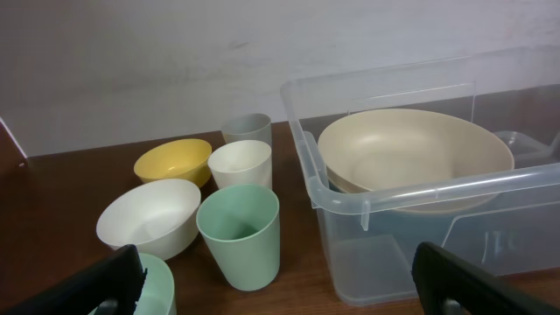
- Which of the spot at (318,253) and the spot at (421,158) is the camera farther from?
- The spot at (421,158).
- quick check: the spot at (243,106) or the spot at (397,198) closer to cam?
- The spot at (397,198).
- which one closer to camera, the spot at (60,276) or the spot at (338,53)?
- The spot at (60,276).
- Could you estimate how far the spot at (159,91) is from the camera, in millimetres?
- 570 millimeters.
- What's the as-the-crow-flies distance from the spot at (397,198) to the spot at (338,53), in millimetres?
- 453 millimeters.
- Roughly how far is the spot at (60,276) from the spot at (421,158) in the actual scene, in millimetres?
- 463 millimeters.
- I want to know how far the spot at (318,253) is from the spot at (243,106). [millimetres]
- 382 millimeters.
